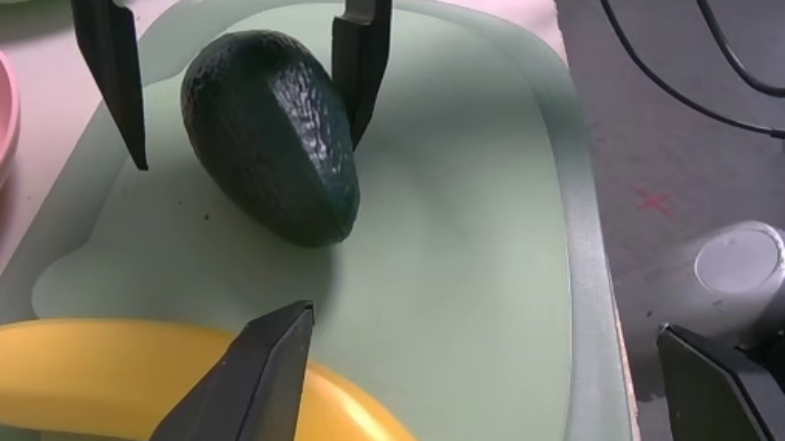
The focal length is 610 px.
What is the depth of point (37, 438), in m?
0.185
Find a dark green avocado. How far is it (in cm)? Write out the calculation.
Pixel: (261, 105)
Endpoints: (223, 36), (327, 243)
Size in pixels = √((327 − 223)² + (243 − 36)²) = 232 px
True size ≈ 8.1 cm
Depth = focal length × true size / size in pixels = 610 × 8.1 / 232 = 21.3 cm
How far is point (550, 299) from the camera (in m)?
0.237
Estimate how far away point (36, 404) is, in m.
0.159
